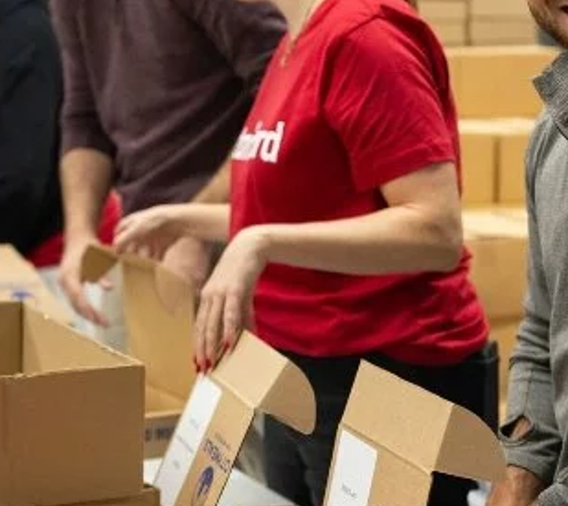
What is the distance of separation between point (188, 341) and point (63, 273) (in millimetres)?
356

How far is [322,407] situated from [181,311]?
1.50 feet

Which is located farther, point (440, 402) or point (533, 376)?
point (533, 376)

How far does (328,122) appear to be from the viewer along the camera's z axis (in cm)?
223

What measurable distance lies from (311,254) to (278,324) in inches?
9.9

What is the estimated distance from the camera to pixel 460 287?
93.2 inches

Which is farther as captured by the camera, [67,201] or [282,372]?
[67,201]

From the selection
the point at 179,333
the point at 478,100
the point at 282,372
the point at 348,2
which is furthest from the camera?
the point at 478,100

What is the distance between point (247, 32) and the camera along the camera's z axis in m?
2.83

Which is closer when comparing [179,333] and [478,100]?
[179,333]

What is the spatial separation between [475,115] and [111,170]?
4.67 ft

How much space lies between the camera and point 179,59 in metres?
2.93

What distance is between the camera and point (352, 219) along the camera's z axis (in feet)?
7.14

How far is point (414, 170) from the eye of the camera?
7.15 ft

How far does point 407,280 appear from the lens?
230 centimetres

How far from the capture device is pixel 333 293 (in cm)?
229

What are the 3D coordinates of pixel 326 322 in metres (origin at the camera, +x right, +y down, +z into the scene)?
(0.06, 0.09, 2.30)

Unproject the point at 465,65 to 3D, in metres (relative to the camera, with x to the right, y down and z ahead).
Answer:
(0.46, -0.47, 4.36)

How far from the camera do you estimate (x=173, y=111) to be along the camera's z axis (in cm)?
298

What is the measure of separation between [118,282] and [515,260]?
0.99m

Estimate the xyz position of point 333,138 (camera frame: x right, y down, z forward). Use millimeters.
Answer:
(65, -148, 2249)

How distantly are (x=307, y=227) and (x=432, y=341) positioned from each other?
29 cm

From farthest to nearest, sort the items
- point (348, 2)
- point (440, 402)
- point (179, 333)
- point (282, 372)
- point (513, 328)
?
point (513, 328) > point (179, 333) > point (348, 2) > point (282, 372) > point (440, 402)
